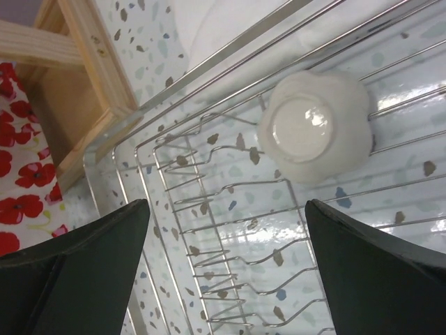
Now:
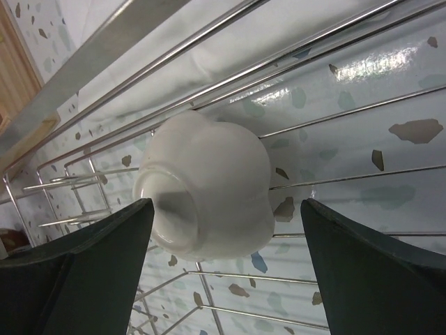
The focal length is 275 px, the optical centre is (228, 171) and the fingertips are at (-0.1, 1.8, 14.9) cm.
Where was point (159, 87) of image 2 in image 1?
[268, 61]
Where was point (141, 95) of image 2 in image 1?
[249, 71]
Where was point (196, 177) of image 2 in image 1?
[327, 96]
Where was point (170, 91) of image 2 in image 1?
[277, 64]
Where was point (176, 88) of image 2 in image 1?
[282, 61]
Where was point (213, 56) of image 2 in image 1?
[317, 32]
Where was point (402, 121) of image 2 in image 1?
out of view
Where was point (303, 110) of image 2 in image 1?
[381, 67]
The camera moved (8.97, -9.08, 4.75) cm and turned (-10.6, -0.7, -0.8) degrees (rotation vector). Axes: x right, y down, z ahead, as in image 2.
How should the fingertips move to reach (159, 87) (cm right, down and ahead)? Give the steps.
In image 1: (268, 61)
Lens distortion: small
Corrected for the turn = (268, 61) rotated by (10.6, 0.7, 0.8) degrees = (278, -3)
Parallax in x = 278 - 159 = 119 px
Pixels from centre = 278 - 228 = 50 px
Depth = (focal length * move right - pixels from centre * move ahead) / parallax = (275 * 8.97 - 50 * 4.75) / 119 = (2466.75 - 237.5) / 119 = 2229.25 / 119 = 18.7 cm
Right of the camera = (x - centre x) * depth / focal length = (159 - 228) * 18.7 / 275 = -4.7 cm
Down from the camera = (y - centre y) * depth / focal length = (87 - 171) * 18.7 / 275 = -5.7 cm
From the fingertips = (right, down, depth) - fingertips = (-4.7, -5.7, 18.7) - (-0.1, 1.8, 14.9) = (-4.6, -7.5, 3.8) cm
Between the fingers? no
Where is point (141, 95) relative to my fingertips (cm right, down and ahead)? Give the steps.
In image 1: (249, 71)
Lens distortion: small
Corrected for the turn = (249, 71) rotated by (10.6, 0.7, 0.8) degrees = (256, 9)
Parallax in x = 256 - 141 = 115 px
Pixels from centre = 256 - 228 = 28 px
Depth = (focal length * move right - pixels from centre * move ahead) / parallax = (275 * 8.97 - 28 * 4.75) / 115 = (2466.75 - 133) / 115 = 2333.75 / 115 = 20.3 cm
Right of the camera = (x - centre x) * depth / focal length = (141 - 228) * 20.3 / 275 = -6.4 cm
Down from the camera = (y - centre y) * depth / focal length = (95 - 171) * 20.3 / 275 = -5.6 cm
From the fingertips = (right, down, depth) - fingertips = (-6.4, -5.6, 20.3) - (-0.1, 1.8, 14.9) = (-6.3, -7.4, 5.4) cm
Between the fingers? no
